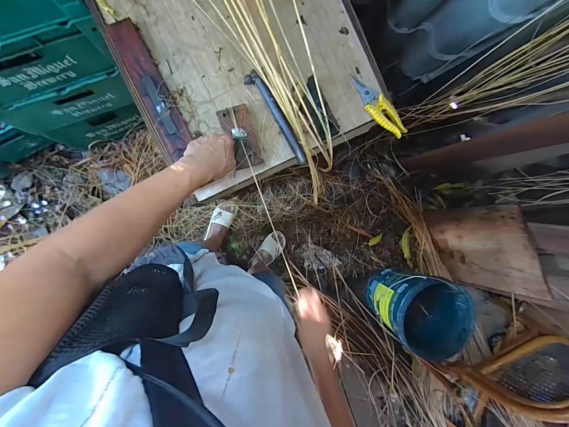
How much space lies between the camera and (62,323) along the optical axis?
0.640 ft

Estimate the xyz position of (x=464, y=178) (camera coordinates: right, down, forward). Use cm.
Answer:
(88.9, -17.3, 125.8)

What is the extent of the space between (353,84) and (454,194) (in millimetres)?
1043

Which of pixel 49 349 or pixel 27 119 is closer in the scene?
pixel 49 349

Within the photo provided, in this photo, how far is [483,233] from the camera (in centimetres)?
109.9

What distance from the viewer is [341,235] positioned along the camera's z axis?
132.8 cm

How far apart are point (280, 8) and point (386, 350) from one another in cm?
134.1

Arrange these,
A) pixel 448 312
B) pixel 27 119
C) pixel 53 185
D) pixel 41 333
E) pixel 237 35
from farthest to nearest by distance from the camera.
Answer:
1. pixel 53 185
2. pixel 448 312
3. pixel 27 119
4. pixel 237 35
5. pixel 41 333

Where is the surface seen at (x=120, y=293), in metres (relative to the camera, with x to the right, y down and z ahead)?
(-0.157, 0.076, 0.244)

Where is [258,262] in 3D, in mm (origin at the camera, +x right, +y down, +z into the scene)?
(-119, 227, 1179)

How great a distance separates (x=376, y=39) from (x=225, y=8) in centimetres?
87.4

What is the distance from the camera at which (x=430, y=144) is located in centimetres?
147.4

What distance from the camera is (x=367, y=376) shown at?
1206 mm

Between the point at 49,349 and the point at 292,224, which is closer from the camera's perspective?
the point at 49,349

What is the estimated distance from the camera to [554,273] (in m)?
1.02

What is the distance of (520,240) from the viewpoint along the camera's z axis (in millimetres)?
960

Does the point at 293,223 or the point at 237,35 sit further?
the point at 293,223

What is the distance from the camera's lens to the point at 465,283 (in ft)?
4.18

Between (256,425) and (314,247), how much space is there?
1.14m

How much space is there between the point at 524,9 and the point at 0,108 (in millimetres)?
1455

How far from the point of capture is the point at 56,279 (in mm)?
204

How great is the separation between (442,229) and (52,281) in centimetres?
145.7

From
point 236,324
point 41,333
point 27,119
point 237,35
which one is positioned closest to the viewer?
point 41,333
